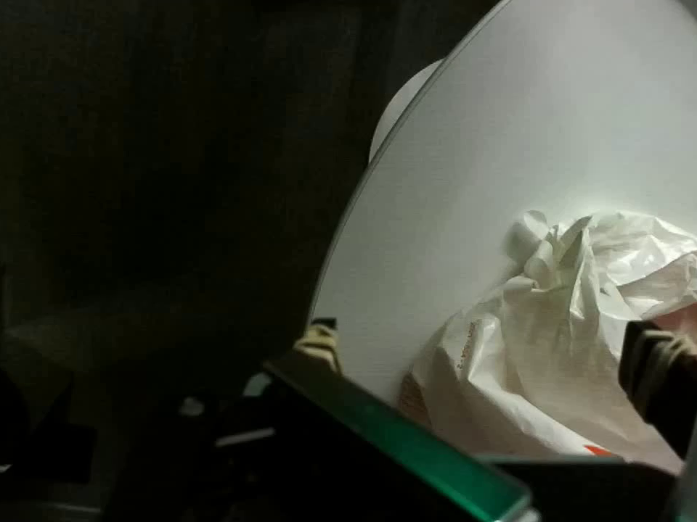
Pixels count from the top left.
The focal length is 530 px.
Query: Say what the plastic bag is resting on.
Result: a white table
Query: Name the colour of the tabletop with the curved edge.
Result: The tabletop is white.
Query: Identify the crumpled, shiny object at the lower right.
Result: It is a plastic bag.
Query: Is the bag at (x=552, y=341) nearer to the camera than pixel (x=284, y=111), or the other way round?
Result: The bag at (x=552, y=341)
